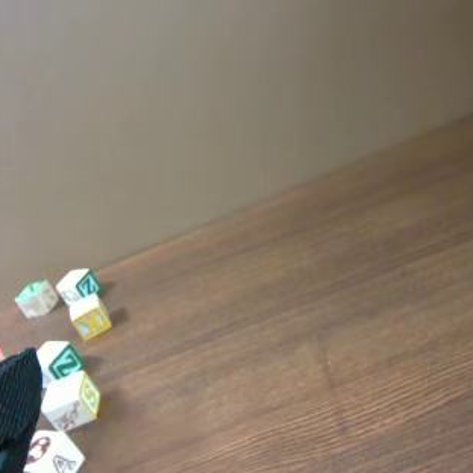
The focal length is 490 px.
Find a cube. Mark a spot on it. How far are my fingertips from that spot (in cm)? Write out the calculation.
Where the fingertips would meet: at (275, 380), depth ≈ 9.5 cm
Cube: at (72, 399), depth ≈ 37.0 cm
Forward = object depth − fingertip depth = 37.0 − 9.5 = 27.5 cm
Right of the fingertips ≈ -15.5 cm
Down from the fingertips ≈ 11.7 cm
Straight-line distance = √(forward² + right² + down²) = √(27.5² + (-15.5)² + 11.7²) = 33.7 cm
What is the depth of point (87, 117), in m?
0.567
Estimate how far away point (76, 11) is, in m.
0.526
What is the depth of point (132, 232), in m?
0.626
